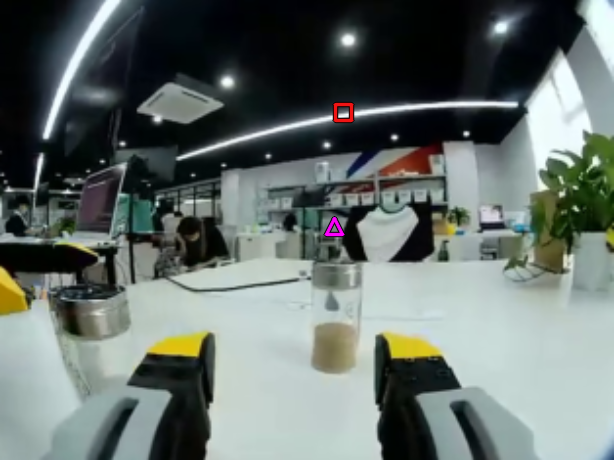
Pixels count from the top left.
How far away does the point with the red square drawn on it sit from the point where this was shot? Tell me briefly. About 4.03 metres from the camera.
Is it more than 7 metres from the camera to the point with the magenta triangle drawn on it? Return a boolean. false
